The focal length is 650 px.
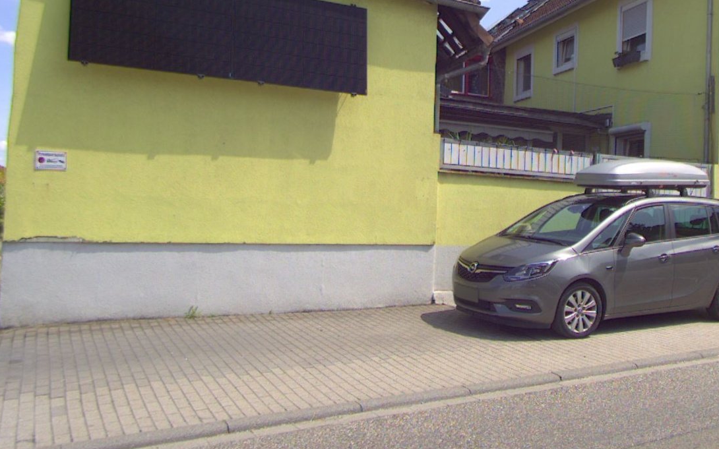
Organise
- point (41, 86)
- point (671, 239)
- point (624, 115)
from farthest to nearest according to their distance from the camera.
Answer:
point (624, 115), point (671, 239), point (41, 86)

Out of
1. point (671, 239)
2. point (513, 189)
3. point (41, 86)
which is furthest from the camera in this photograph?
point (513, 189)

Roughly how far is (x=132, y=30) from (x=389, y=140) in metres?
3.40

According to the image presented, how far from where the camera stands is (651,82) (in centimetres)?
1279

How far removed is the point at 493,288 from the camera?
7.42m

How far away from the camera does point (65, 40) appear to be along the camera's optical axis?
7.34 metres

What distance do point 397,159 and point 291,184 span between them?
1.51 meters

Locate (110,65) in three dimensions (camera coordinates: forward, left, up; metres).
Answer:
(7.61, 2.80, 1.74)

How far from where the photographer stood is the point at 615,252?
299 inches

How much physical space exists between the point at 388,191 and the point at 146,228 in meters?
3.08

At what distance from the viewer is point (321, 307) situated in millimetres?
8579

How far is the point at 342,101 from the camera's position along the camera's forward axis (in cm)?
860

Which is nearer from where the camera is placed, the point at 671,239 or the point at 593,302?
the point at 593,302

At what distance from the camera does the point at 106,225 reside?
7.65 meters

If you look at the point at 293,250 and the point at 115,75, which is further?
the point at 293,250

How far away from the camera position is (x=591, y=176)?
796cm

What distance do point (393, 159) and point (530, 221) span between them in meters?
2.12

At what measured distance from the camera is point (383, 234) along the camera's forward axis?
8.88 meters

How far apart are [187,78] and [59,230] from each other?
2.17 m

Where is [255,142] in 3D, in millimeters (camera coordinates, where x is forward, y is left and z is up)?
(8213, 1276, 986)

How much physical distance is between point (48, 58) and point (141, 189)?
5.45 ft

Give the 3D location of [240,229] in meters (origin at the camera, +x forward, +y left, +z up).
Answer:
(8.18, 1.44, -0.06)

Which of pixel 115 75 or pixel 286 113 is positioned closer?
pixel 115 75
